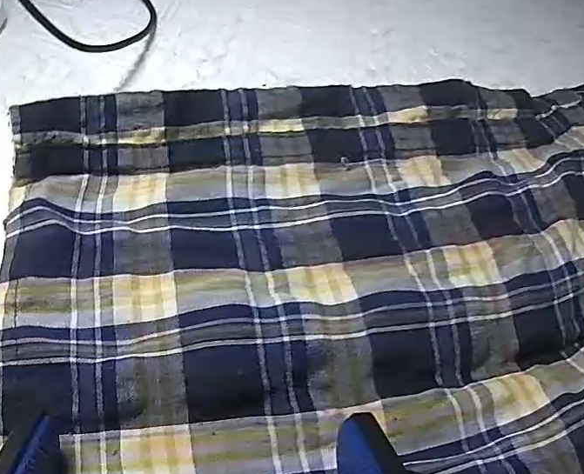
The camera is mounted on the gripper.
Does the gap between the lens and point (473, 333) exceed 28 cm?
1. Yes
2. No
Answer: 2
